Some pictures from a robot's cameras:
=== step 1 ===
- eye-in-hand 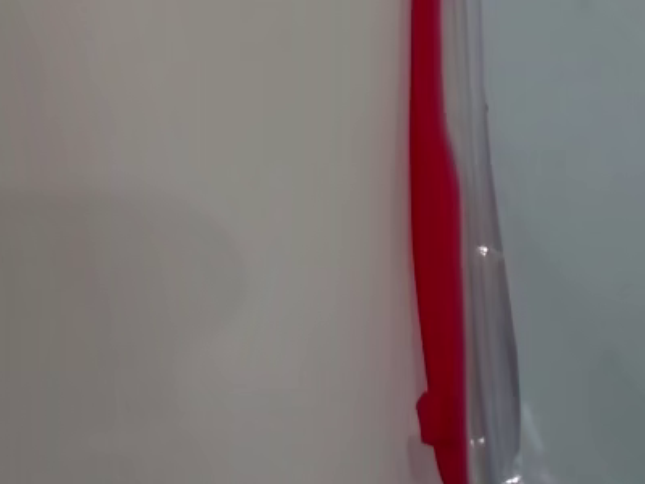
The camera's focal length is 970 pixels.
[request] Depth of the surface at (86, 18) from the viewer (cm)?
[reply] 25
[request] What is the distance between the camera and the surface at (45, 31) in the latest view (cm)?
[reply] 25
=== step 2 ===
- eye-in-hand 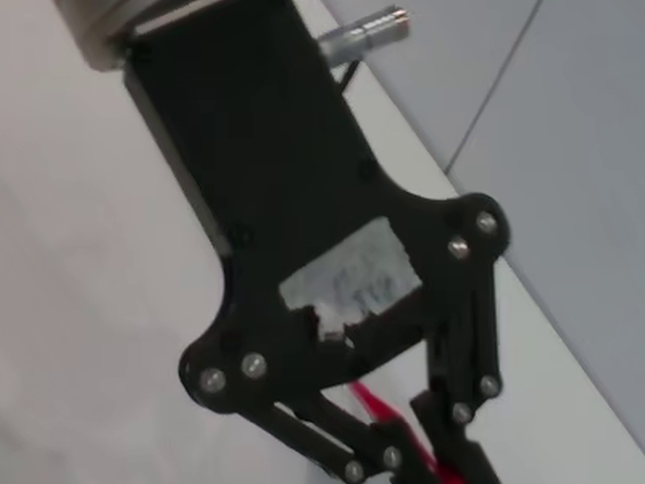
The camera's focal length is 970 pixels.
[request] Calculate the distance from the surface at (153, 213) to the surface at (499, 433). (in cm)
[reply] 21
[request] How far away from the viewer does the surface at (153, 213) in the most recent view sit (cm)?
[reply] 52
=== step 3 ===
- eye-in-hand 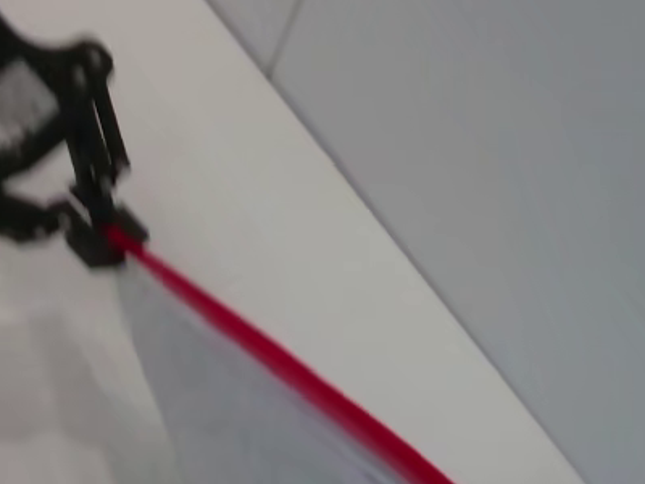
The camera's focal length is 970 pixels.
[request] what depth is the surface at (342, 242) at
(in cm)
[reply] 57
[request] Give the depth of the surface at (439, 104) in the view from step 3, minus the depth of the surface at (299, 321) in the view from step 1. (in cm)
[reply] 33
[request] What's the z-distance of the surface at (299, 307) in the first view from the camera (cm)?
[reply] 22
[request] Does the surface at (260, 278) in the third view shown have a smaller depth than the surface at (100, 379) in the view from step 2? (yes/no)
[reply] no
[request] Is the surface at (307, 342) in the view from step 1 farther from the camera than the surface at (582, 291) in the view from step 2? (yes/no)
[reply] no
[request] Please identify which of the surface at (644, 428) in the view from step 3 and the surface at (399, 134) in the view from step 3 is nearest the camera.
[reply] surface at (644, 428) in the view from step 3
